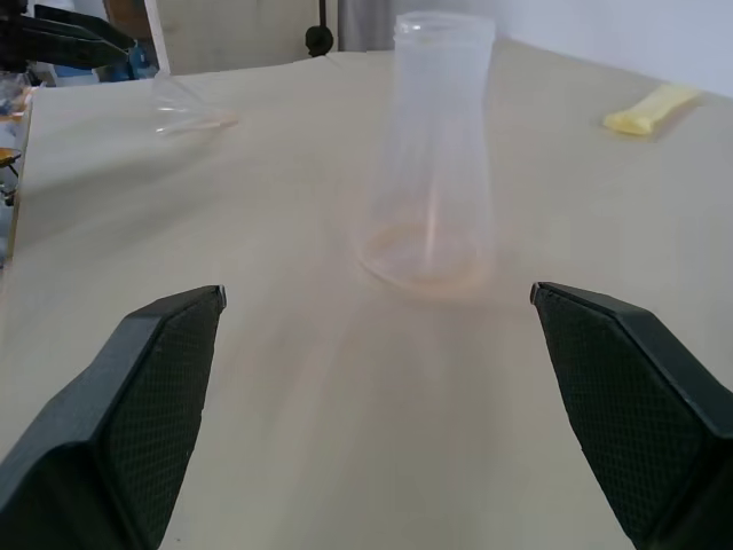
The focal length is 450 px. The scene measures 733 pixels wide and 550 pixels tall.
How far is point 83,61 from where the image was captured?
311 mm

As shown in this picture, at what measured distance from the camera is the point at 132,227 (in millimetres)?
303

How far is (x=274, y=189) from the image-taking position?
34.9cm

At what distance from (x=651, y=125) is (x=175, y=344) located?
55.4 centimetres

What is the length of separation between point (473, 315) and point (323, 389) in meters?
0.09

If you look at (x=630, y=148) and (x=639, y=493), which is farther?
(x=630, y=148)

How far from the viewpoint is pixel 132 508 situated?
0.06 metres

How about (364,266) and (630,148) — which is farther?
(630,148)

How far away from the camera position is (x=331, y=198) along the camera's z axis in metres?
0.33

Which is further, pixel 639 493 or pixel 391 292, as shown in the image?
pixel 391 292

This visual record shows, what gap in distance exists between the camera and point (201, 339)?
87 millimetres

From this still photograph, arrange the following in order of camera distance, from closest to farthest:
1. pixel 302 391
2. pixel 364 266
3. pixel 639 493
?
pixel 639 493 < pixel 302 391 < pixel 364 266

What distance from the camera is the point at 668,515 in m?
0.06

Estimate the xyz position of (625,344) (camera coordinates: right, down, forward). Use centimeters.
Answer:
(4.1, 1.1, 6.9)

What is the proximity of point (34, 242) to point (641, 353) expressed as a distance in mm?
338

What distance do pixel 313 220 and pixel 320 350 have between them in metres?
0.12

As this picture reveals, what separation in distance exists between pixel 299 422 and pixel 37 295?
17.4 cm

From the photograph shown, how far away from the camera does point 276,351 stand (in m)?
0.21

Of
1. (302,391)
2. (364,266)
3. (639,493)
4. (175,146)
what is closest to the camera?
(639,493)

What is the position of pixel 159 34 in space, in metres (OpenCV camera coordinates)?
(-0.360, -0.429, 0.802)

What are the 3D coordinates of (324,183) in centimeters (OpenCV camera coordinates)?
(-2.8, -7.1, 35.5)

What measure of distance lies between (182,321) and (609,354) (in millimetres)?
72

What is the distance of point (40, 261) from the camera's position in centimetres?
27.1
